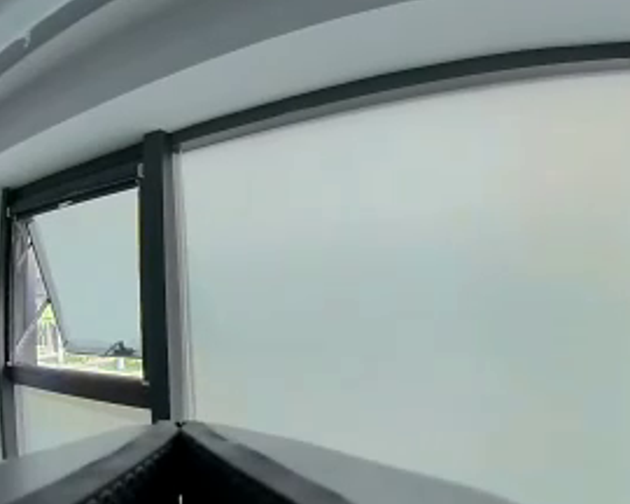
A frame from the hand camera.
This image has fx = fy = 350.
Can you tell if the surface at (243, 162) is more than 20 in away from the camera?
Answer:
Yep.
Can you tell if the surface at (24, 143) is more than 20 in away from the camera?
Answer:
Yep.
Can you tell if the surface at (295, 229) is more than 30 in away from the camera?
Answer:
Yep.
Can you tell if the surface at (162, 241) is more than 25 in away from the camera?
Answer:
Yep.
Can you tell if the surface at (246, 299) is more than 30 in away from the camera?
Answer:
Yep.
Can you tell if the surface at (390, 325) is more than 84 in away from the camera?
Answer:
Nope.
